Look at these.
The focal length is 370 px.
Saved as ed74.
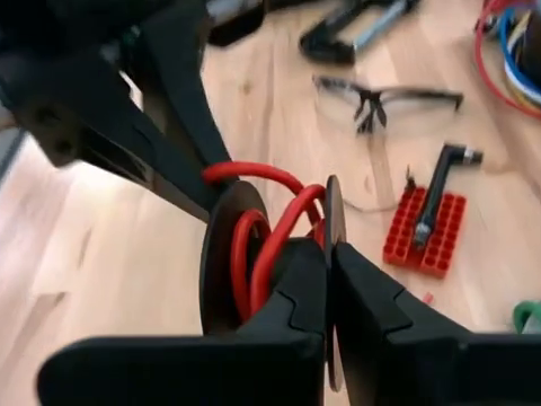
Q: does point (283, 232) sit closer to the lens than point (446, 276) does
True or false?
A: true
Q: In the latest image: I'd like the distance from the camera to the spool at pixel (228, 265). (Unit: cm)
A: about 11.8 centimetres
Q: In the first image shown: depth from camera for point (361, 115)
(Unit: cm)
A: about 34.8 centimetres
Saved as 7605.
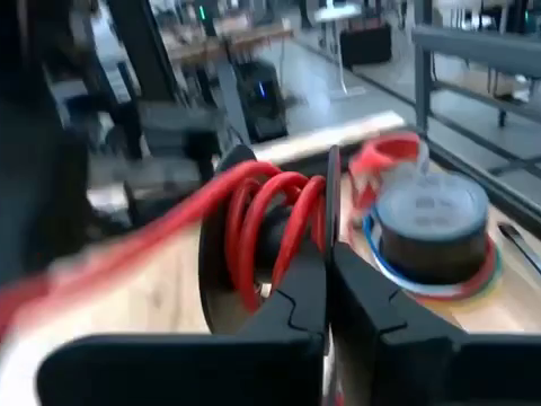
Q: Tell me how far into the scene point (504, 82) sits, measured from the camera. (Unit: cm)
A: about 157.1 centimetres
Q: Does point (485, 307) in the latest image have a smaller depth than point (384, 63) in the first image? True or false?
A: true
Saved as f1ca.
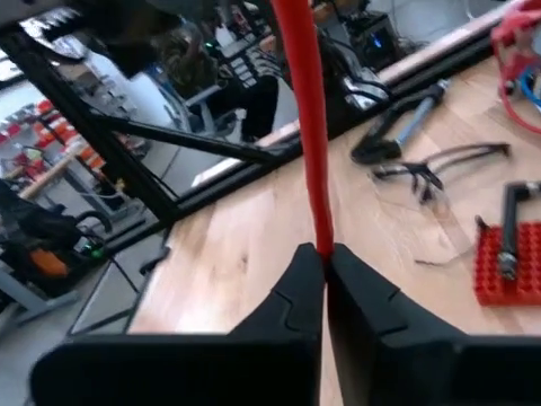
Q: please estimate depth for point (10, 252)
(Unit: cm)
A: about 288.8 centimetres
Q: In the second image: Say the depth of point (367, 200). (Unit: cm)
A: about 49.6 centimetres
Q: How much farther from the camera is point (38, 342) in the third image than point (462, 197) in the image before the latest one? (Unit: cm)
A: 221.9 centimetres
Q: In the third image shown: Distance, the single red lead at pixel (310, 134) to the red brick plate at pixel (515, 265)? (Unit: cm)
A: about 22.7 centimetres
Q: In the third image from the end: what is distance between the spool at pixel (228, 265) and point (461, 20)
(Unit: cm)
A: about 42.8 centimetres
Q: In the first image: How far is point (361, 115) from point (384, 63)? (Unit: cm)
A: about 8.6 centimetres
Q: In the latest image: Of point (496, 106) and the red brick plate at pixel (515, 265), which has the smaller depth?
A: the red brick plate at pixel (515, 265)
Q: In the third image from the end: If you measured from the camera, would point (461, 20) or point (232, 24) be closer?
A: point (232, 24)
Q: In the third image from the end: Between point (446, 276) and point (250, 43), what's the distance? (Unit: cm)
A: about 37.1 centimetres
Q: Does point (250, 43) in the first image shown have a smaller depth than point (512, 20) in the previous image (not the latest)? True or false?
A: true
